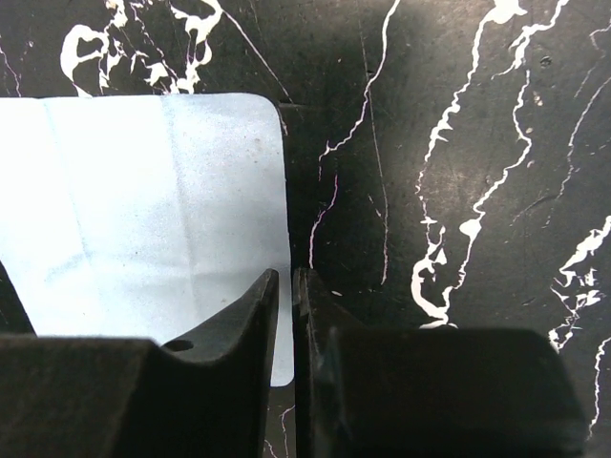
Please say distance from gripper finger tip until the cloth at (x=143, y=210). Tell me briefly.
About 0.063 metres.
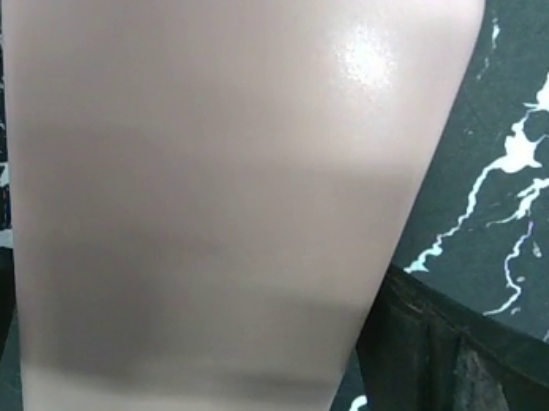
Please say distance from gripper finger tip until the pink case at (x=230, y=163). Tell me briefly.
About 0.054 metres.
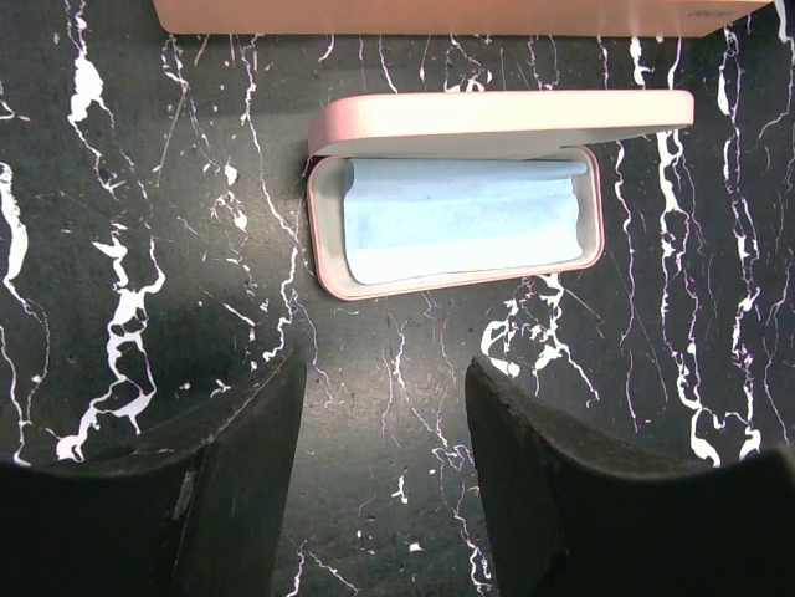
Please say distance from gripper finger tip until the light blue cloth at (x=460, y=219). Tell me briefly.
About 0.132 metres.
